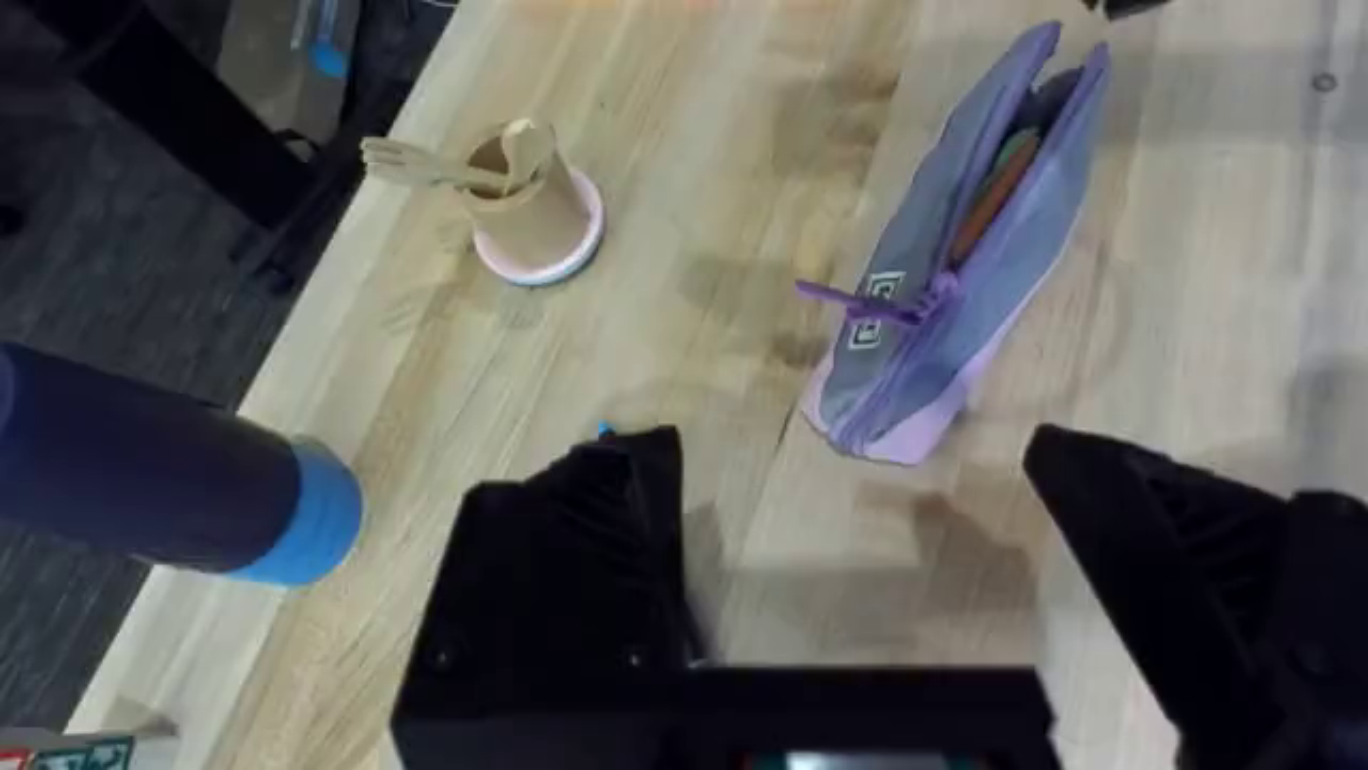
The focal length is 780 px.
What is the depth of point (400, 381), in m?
0.461
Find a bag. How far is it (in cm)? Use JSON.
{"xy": [975, 234], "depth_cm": 33.7}
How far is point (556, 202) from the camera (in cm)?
42.2
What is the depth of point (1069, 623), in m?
0.361
